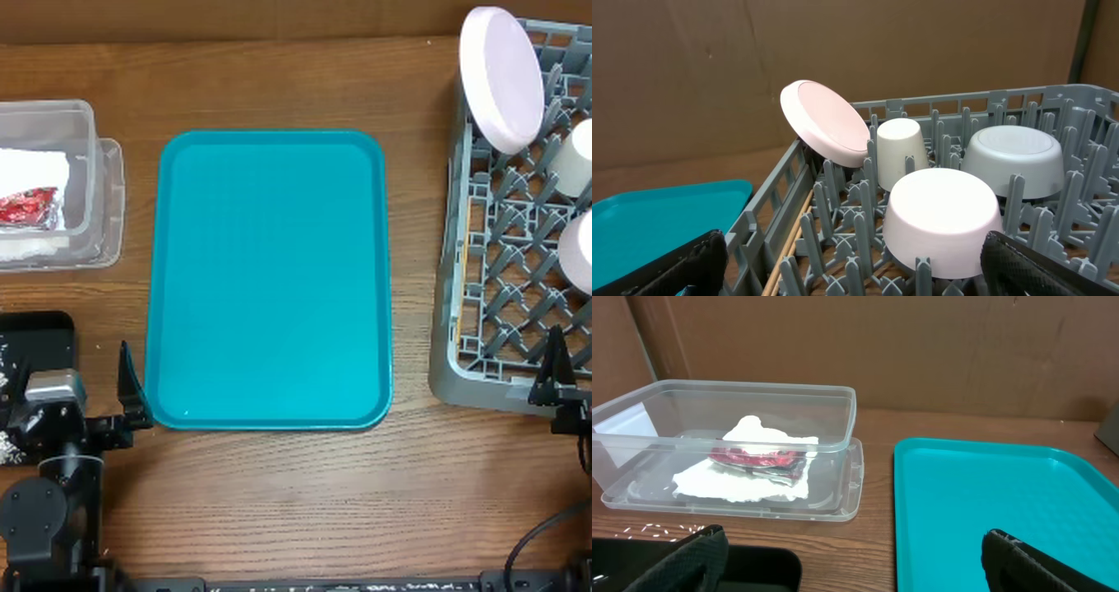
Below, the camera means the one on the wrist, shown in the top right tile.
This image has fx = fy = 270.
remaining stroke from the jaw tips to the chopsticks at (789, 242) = 165mm
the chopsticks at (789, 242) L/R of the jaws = Left
